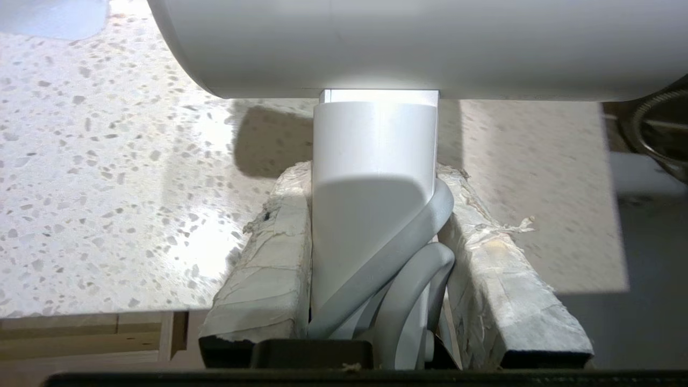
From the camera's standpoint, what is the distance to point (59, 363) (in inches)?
20.01

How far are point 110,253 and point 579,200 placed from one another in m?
0.270

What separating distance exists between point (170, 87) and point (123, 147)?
3.8cm

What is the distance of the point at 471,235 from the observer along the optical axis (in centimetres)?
9.9

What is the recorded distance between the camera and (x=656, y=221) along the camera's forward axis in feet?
2.280

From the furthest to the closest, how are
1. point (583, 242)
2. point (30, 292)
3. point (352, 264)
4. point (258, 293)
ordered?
point (583, 242) → point (30, 292) → point (352, 264) → point (258, 293)

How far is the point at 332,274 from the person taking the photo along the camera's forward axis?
4.00 inches

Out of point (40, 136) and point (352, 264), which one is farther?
point (40, 136)

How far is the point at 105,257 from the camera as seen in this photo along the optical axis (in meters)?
0.155

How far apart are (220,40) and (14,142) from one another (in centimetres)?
14.1

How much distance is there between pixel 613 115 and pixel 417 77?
0.766 metres

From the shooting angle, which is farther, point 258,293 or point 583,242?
point 583,242

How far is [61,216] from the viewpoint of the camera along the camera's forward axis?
15.3cm

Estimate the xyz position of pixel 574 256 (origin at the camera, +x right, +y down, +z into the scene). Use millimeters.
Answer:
(144, 41, 215)

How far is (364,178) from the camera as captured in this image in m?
0.096

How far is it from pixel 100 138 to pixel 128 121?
0.014 meters

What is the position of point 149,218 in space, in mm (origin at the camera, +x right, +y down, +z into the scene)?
(-93, 13, 163)

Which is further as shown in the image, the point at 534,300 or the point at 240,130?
the point at 240,130

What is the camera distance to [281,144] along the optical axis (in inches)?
7.35

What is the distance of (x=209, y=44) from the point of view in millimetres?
82

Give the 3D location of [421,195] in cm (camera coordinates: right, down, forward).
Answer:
(2.2, 0.1, 9.9)

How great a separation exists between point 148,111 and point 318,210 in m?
0.123

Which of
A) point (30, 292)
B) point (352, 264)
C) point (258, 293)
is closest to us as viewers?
point (258, 293)
